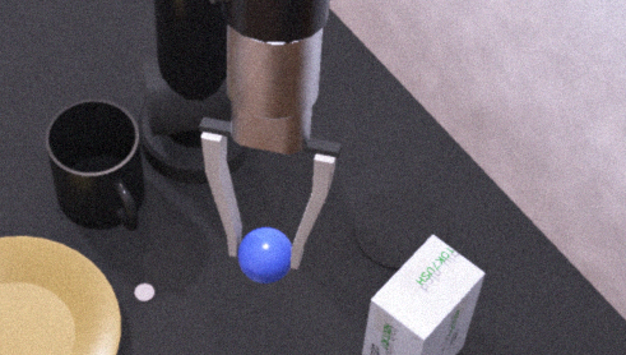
The camera is separated from point (175, 331) by 1.4 metres.
Depth-wise, of point (583, 175) and the mug at (91, 151), the nearer is the mug at (91, 151).
Measured from the camera, the plate at (9, 333) is 1.4 metres away.
Along the camera's viewing axis, the box at (420, 321) is 1.3 metres out.
